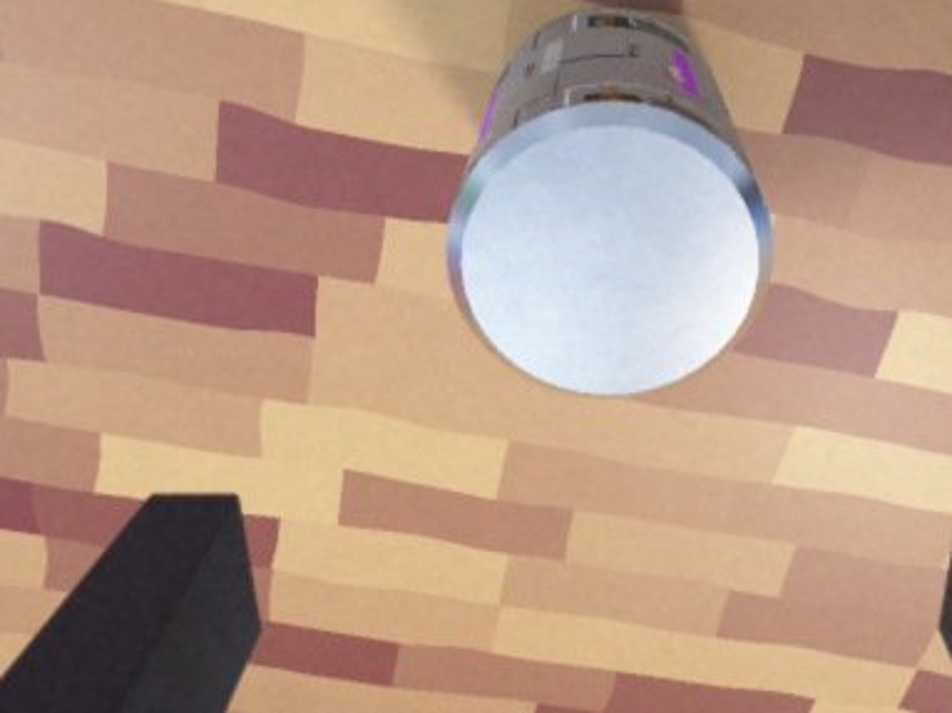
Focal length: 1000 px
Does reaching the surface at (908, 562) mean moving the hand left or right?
right
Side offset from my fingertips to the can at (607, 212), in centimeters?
right by 0.1
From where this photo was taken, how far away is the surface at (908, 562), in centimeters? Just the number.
40.3
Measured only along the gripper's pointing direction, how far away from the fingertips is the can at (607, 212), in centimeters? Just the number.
12.0
